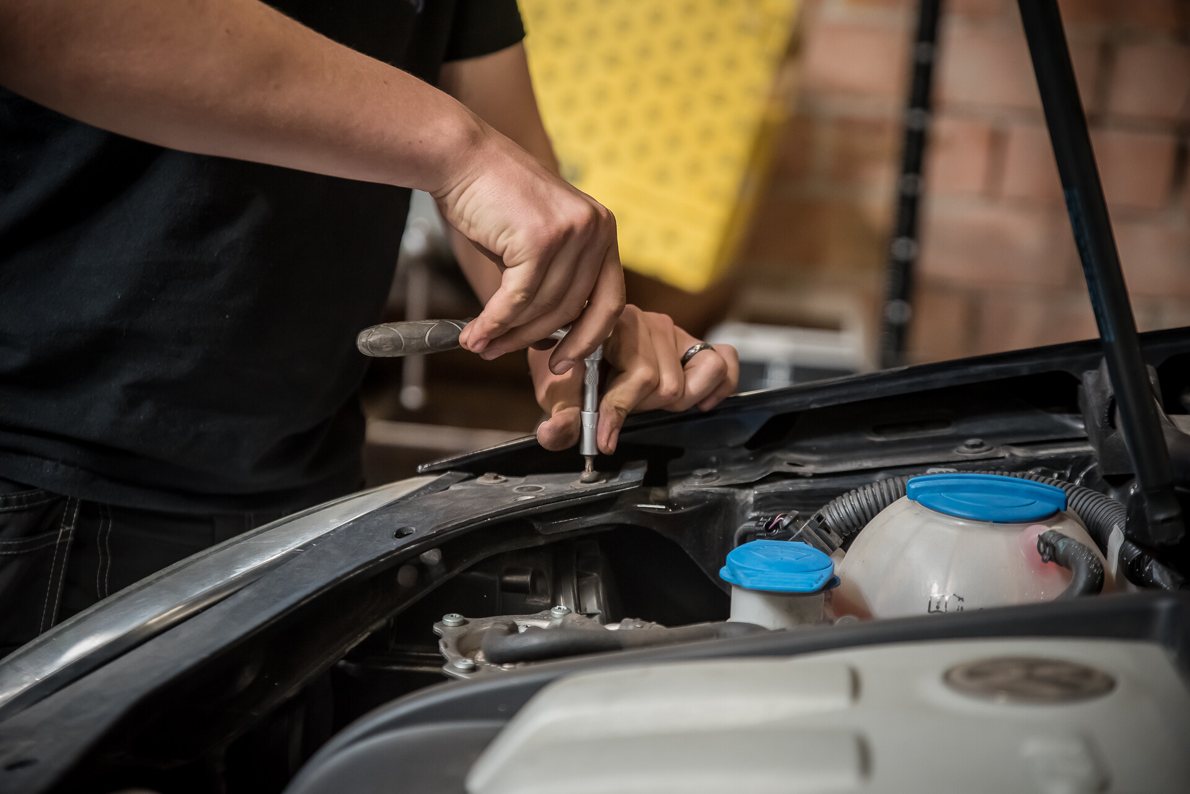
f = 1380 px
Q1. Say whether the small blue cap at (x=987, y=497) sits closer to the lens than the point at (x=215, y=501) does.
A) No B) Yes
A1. B

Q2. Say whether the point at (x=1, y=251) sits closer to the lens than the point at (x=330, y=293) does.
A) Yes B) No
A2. A

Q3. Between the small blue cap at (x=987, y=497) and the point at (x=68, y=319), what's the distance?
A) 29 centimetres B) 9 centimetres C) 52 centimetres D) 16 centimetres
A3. C

